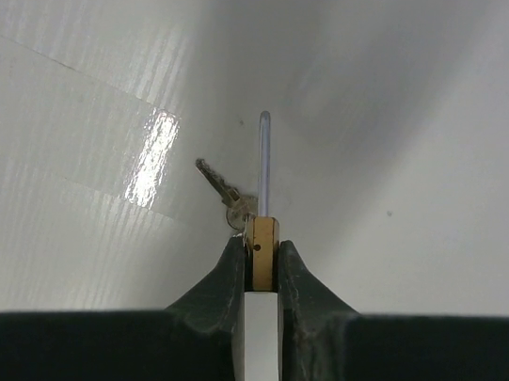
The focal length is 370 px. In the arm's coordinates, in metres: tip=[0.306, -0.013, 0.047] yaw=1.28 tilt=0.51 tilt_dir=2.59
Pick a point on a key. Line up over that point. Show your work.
Key: pixel (240, 205)
Spot straight below the gripper: (253, 207)
Offset right in the picture ≈ -0.007 m
Offset up in the picture ≈ 0.001 m
Picture right, in the arm's axes = (cos(yaw), sin(yaw)) = (cos(1.28), sin(1.28)) = (0.287, 0.958)
Picture up, in the arm's axes = (-sin(yaw), cos(yaw)) = (-0.958, 0.287)
Move = offset right × picture right + offset up × picture up = -0.007 × (0.287, 0.958) + 0.001 × (-0.958, 0.287) = (-0.003, -0.006) m
New position = tip + move = (0.306, -0.013) + (-0.003, -0.006) = (0.303, -0.019) m
Length of the move = √((-0.003)² + (-0.006)²) = 0.007 m
Lined up already (within 0.02 m)? 0.007 < 0.02, so yes
